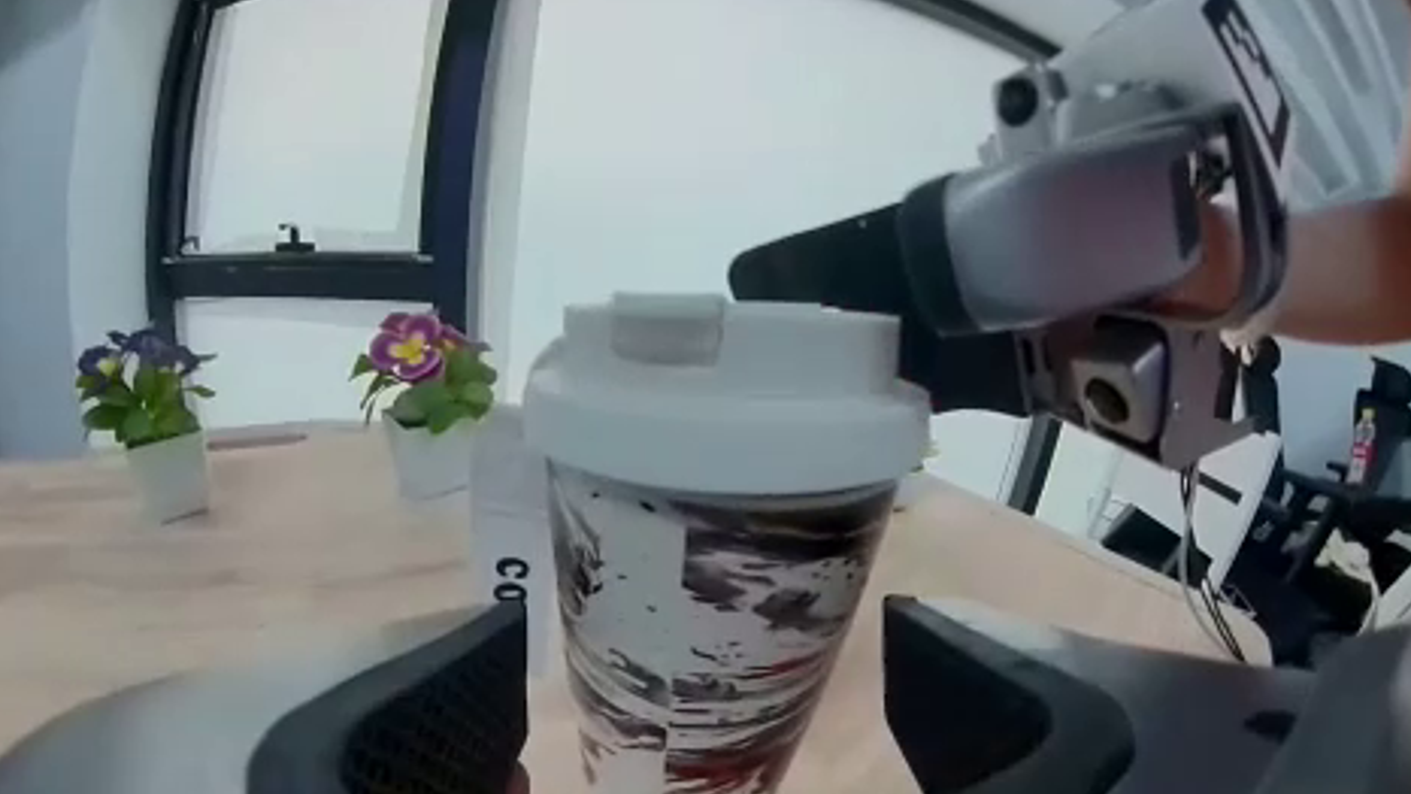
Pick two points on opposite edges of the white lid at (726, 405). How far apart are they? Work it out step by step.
Actual size: about 2.8 cm
Endpoints: (722, 491), (731, 303)
Size in pixels = sqrt((731 - 722)^2 + (491 - 303)^2) = 188 px
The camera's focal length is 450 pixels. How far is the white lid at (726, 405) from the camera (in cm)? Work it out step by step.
Distance from the camera = focal length * actual size / size in pixels = 450 * 2.8 / 188 = 6.7 cm
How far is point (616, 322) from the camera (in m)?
0.075
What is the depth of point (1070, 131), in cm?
10.9
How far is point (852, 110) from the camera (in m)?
0.986
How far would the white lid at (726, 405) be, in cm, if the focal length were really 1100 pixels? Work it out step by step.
Distance from the camera = focal length * actual size / size in pixels = 1100 * 2.8 / 188 = 16.4 cm
